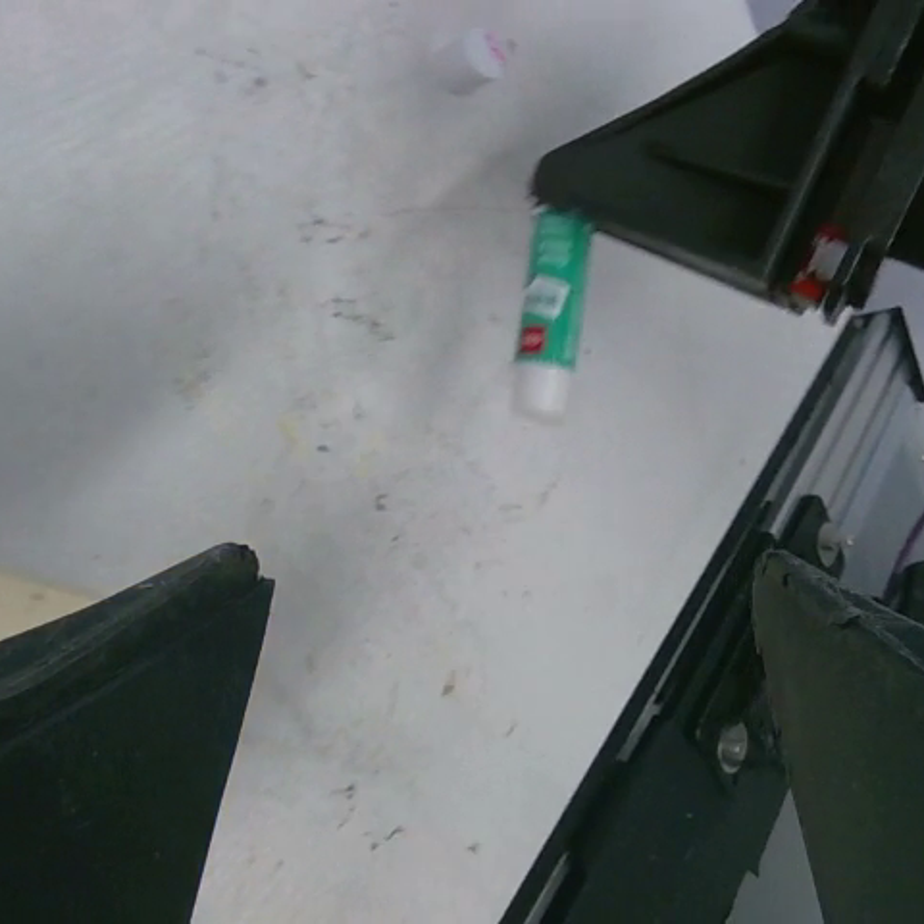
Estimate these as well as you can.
the glue stick near x=557, y=278 forward separation from the jaw tips along the gripper's axis - 11.8 cm
the glue stick near x=557, y=278 L/R of the gripper - right
